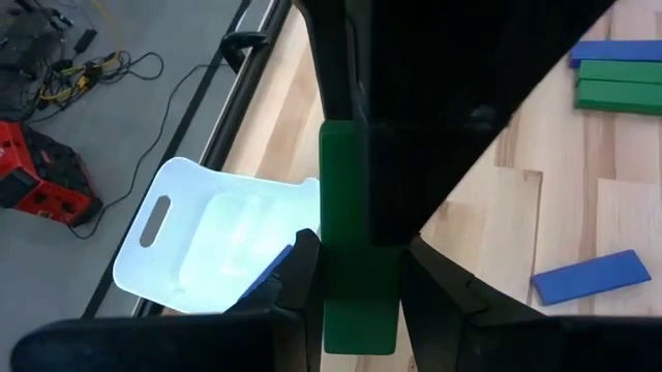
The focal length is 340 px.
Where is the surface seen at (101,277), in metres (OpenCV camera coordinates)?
(-1.057, 0.403, 1.511)

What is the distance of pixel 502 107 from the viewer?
0.06 metres

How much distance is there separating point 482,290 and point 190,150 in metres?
1.78

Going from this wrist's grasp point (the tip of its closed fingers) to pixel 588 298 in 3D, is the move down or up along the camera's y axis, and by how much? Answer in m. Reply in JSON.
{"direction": "down", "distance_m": 0.069}

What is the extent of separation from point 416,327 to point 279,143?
0.36 meters

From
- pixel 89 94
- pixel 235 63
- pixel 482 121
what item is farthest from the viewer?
pixel 89 94

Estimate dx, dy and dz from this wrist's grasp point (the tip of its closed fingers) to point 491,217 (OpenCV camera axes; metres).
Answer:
(0.138, 0.008, 0.203)

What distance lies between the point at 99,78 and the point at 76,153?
58.4cm

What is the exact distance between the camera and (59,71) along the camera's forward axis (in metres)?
2.33

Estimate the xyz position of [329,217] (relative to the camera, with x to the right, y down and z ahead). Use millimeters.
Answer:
(-1, 8, 89)

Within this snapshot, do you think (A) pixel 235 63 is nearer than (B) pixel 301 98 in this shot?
No

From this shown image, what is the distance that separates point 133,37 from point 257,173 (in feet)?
8.04

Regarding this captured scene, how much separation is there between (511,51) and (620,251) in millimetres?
310

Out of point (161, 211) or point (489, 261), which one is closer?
point (489, 261)

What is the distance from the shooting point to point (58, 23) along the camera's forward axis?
97.90 inches

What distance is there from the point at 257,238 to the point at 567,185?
0.31m

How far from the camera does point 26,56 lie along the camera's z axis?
238.8cm

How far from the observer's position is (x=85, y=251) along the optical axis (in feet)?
5.27

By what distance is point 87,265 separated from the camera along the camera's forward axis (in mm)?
1571

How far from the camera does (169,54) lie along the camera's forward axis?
2.06 m

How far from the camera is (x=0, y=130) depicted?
1.54 metres

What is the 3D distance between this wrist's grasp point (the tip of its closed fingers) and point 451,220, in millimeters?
237

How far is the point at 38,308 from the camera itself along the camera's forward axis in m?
1.55

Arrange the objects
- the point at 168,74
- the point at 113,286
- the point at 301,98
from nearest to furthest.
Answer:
1. the point at 301,98
2. the point at 113,286
3. the point at 168,74

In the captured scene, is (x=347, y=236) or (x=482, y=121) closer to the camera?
(x=482, y=121)

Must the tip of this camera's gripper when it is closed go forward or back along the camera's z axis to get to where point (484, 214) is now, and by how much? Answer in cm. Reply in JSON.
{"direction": "forward", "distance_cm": 20.6}

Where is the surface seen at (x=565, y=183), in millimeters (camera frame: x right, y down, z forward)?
(212, -5, 305)
